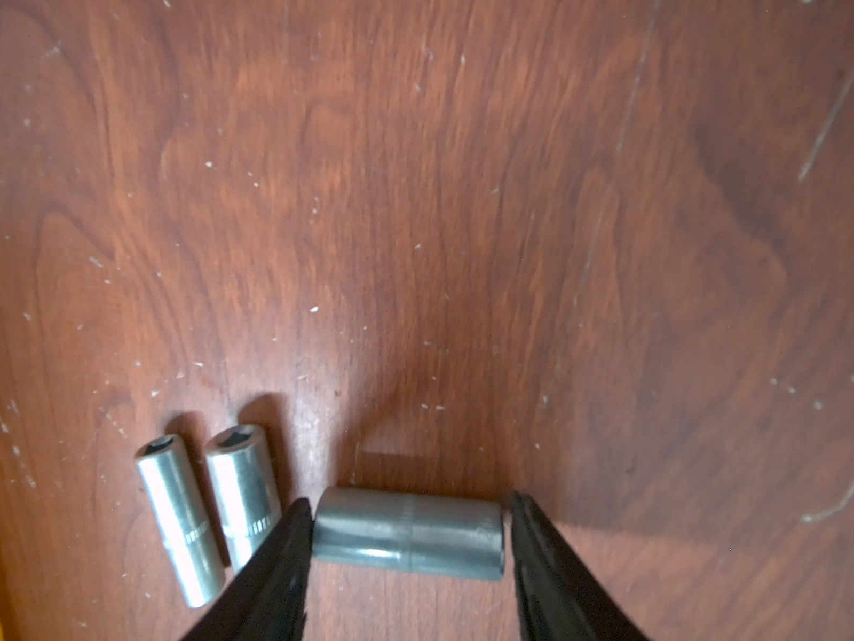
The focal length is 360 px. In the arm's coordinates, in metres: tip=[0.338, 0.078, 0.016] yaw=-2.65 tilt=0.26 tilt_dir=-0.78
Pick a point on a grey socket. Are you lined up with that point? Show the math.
Grey socket: pixel (407, 532)
Going straight down, the gripper lands at: (421, 521)
Offset right in the picture ≈ -0.003 m
Offset up in the picture ≈ 0.003 m
Picture right, in the arm's axes = (cos(yaw), sin(yaw)) = (cos(-2.65), sin(-2.65)) = (-0.882, -0.472)
Picture up, in the arm's axes = (-sin(yaw), cos(yaw)) = (0.472, -0.882)
Move = offset right × picture right + offset up × picture up = -0.003 × (-0.882, -0.472) + 0.003 × (0.472, -0.882) = (0.004, -0.001) m
Goal = tip + move = (0.338, 0.078) + (0.004, -0.001) = (0.342, 0.077) m
Length of the move = √(0.004² + (-0.001)²) = 0.004 m
Lined up (within 0.02 m)? 0.004 < 0.02, so yes
